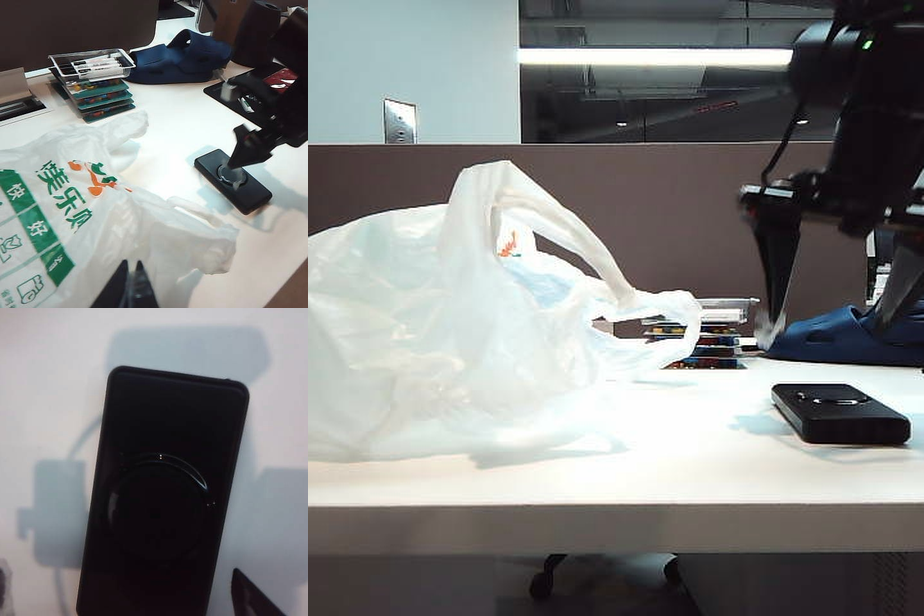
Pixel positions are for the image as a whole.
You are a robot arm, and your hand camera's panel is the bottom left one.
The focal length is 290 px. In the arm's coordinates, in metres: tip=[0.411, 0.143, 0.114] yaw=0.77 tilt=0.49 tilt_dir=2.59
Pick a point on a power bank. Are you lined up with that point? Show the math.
Power bank: pixel (165, 488)
Where the gripper would land: (141, 525)
Offset right in the picture ≈ 0.012 m
Offset up in the picture ≈ 0.021 m
Picture right, in the arm's axes = (cos(yaw), sin(yaw)) = (cos(0.77), sin(0.77)) = (0.718, 0.696)
Picture up, in the arm's axes = (-sin(yaw), cos(yaw)) = (-0.696, 0.718)
Move = offset right × picture right + offset up × picture up = 0.012 × (0.718, 0.696) + 0.021 × (-0.696, 0.718) = (-0.006, 0.023) m
New position = tip + move = (0.411, 0.143) + (-0.006, 0.023) = (0.405, 0.166) m
Length of the move = √((-0.006)² + 0.023²) = 0.024 m
Lined up (within 0.02 m)? 0.024 ≥ 0.02, so no
